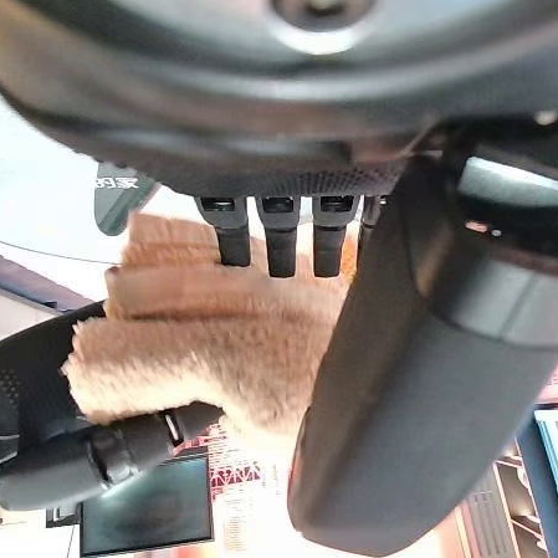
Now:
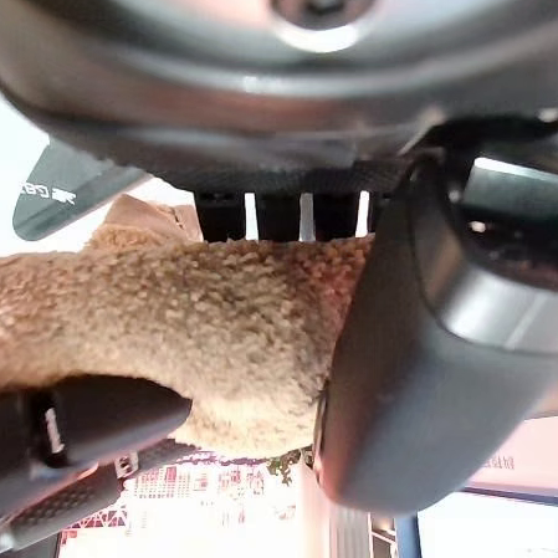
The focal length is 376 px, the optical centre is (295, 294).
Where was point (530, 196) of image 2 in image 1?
moved
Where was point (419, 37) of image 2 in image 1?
on the gripper
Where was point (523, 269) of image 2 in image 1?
on the gripper
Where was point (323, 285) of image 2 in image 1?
moved
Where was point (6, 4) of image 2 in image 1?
on the gripper
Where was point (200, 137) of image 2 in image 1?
on the gripper
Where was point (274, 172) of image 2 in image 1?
on the gripper
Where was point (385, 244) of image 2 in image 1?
on the gripper
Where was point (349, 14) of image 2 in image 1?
on the gripper
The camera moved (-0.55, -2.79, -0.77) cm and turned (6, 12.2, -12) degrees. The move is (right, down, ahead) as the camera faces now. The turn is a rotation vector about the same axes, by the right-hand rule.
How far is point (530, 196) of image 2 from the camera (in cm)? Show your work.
Same point in image 1: it moved, so can't triangulate
Depth by eye: about 5.5 cm
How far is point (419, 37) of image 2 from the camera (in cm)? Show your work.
Same point in image 1: it moves with the camera, so can't triangulate
Depth by eye: about 4.7 cm
